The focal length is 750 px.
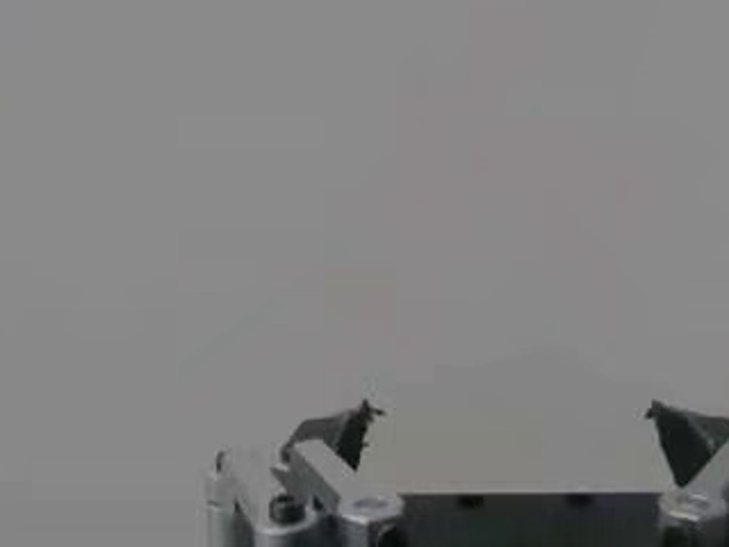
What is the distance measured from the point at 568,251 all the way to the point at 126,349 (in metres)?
0.328

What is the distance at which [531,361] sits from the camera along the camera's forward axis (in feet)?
1.810

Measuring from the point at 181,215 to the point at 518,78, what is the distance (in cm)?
27.7

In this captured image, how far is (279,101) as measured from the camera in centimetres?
56.7

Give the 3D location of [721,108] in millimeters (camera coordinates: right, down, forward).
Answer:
(296, -137, 588)

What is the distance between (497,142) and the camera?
57.7cm

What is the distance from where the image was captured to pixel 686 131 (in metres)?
0.584

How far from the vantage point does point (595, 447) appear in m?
0.544

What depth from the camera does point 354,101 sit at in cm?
57.2

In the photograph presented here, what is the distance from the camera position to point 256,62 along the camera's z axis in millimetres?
568

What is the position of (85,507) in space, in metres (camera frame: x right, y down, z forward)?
(-0.187, 0.159, 0.545)

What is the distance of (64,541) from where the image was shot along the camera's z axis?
0.544m

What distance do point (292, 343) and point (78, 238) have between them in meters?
0.164

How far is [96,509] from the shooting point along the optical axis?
545mm

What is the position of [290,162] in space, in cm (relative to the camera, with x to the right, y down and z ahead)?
(-5.2, -8.1, 56.4)

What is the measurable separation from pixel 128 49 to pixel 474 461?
38.7cm

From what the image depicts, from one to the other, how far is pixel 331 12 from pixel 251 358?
0.265 meters

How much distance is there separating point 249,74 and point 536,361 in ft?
0.984
